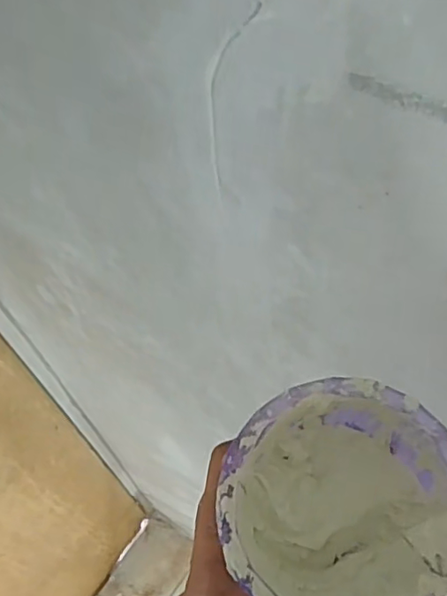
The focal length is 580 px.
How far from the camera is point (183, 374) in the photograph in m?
0.837

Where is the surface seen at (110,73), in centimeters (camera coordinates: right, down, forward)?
(-7.5, -14.9, 44.6)

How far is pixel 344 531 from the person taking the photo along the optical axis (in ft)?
1.046

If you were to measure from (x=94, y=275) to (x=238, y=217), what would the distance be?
35.6 centimetres

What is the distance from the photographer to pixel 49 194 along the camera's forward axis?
0.678m

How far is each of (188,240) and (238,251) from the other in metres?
0.060

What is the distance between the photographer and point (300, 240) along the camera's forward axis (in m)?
0.429

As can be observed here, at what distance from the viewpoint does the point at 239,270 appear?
51.5 cm

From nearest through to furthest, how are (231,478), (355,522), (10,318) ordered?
(231,478)
(355,522)
(10,318)

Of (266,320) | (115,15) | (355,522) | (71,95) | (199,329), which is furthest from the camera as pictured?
(199,329)

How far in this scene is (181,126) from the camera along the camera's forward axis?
1.415 ft

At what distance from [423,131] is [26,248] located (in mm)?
693

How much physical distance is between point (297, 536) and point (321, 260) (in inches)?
7.97

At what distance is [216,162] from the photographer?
42.8 cm

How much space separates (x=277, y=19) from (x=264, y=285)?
22.8 centimetres

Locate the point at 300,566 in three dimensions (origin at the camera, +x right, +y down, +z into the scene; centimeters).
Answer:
(4.4, 15.3, 31.0)

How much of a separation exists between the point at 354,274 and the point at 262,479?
0.170 meters

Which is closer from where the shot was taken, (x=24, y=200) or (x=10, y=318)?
(x=24, y=200)

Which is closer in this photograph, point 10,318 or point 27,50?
point 27,50

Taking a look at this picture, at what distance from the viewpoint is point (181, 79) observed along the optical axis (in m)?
0.395

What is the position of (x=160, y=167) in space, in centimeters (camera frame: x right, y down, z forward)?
(-4.6, -9.6, 48.5)

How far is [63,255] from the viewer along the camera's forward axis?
2.568 feet

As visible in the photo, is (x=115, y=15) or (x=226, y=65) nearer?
(x=226, y=65)
